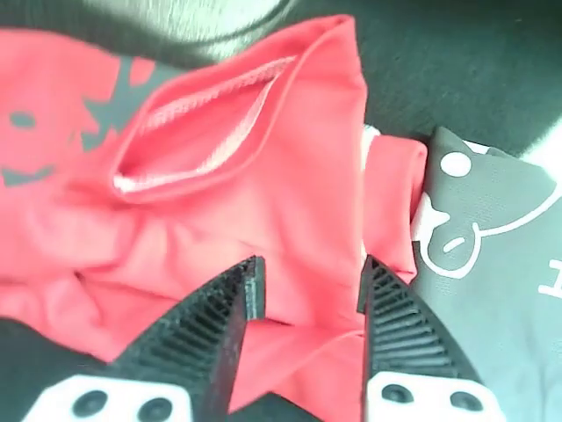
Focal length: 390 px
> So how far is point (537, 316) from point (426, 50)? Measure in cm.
13.2 centimetres
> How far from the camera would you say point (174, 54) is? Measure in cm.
16.9 centimetres
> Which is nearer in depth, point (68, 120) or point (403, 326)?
point (403, 326)
